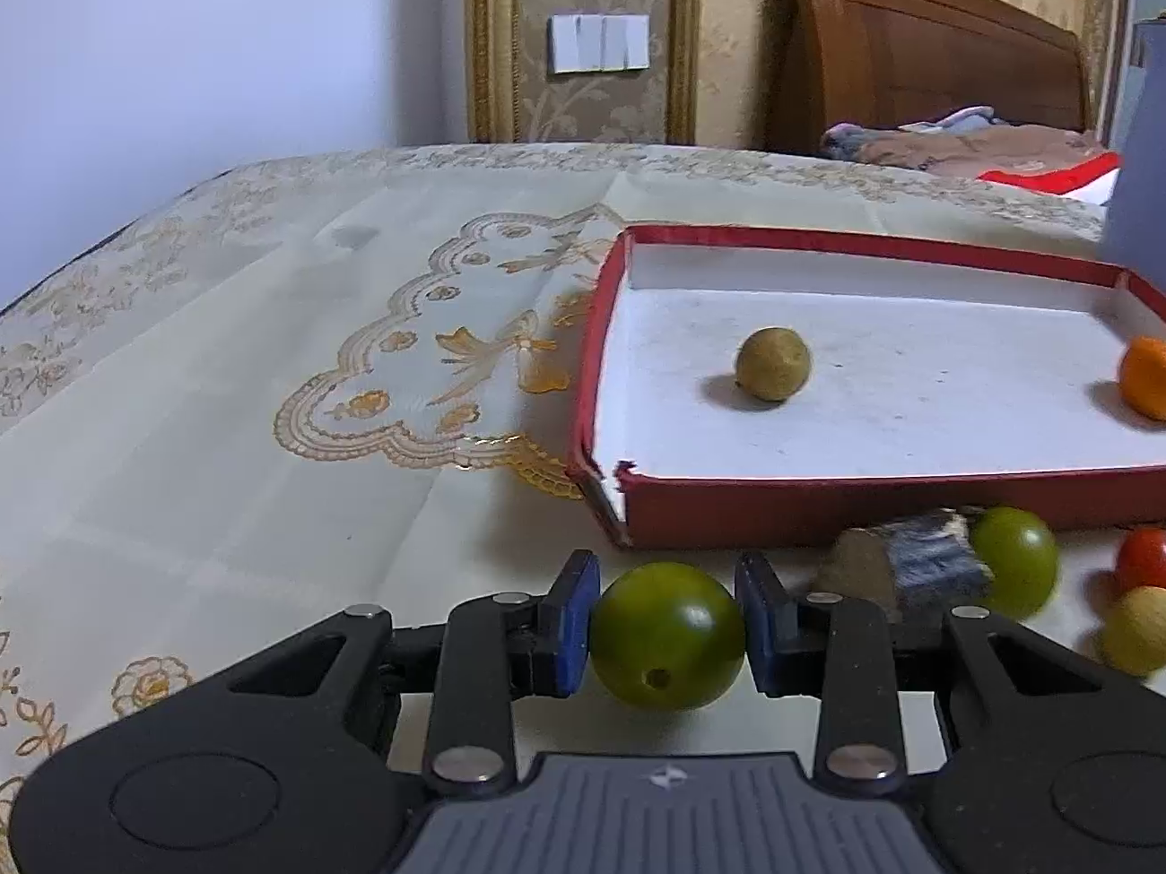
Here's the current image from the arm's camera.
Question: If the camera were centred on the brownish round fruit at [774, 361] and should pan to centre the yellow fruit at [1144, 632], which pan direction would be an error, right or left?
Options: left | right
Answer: left

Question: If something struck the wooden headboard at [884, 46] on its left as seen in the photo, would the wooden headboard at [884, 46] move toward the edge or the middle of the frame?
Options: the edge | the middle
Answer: the edge

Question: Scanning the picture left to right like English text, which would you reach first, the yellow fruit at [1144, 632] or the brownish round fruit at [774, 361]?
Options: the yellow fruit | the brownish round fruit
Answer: the brownish round fruit

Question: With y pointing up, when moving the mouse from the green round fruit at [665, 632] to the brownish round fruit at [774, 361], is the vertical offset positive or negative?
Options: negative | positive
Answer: positive

